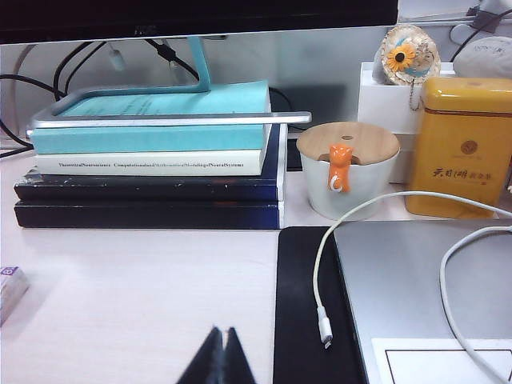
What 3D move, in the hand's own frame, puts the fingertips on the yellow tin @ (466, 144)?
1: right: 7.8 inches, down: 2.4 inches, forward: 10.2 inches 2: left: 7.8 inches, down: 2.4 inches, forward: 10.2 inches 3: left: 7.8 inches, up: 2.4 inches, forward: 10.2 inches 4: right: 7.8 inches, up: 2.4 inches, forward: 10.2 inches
1
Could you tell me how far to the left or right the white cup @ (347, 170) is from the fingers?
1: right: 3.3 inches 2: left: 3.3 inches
1
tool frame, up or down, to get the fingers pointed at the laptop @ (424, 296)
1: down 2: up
1
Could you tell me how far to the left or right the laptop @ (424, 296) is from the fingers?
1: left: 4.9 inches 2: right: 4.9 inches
2
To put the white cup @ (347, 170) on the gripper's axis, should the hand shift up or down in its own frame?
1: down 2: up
1
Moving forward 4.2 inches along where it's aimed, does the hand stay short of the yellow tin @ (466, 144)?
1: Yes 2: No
1
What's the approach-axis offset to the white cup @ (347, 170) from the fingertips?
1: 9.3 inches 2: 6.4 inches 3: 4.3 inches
1
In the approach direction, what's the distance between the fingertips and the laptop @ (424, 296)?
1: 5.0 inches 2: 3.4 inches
1
